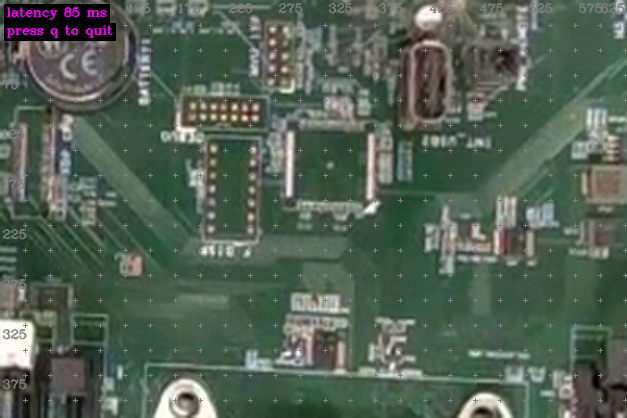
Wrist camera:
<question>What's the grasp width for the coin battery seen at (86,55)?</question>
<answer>2.2 centimeters</answer>
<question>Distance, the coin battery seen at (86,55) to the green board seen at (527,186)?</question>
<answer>8.6 centimeters</answer>
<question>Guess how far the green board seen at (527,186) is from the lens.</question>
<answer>20.1 centimeters</answer>
